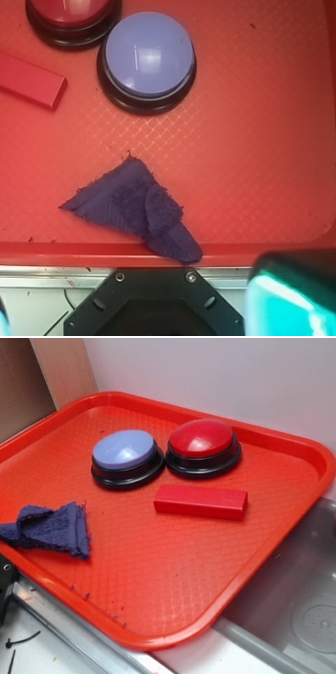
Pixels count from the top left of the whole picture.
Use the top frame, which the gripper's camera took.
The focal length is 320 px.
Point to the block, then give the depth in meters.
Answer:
(14, 77), 0.258 meters

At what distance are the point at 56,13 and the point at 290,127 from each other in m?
0.23

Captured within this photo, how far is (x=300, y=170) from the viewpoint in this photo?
30.1 centimetres

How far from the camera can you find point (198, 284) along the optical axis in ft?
0.86

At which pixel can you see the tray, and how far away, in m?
[282,175], 0.298 m

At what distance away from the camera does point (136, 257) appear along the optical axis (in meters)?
0.26

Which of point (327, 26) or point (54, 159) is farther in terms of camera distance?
point (327, 26)

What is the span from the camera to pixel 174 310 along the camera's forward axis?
0.772ft

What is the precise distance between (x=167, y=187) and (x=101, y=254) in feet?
0.26

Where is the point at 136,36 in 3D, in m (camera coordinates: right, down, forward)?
(-0.024, -0.105, 0.257)

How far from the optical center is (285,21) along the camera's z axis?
0.32 m

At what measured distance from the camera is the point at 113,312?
0.819 ft

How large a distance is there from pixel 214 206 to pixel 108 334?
13.8 centimetres

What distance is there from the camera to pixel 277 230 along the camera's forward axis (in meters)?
0.29

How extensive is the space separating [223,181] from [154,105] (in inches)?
3.53

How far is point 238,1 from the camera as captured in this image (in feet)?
1.02

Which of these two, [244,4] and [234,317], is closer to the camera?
[234,317]

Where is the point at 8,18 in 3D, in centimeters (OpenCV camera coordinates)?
(-14.3, -13.7, 27.8)
